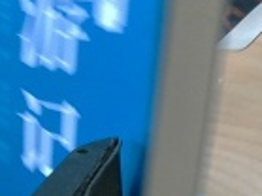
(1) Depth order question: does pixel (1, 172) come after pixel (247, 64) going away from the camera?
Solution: Nope.
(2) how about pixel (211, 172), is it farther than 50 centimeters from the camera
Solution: Nope.
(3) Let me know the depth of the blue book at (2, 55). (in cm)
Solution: 15 centimeters.
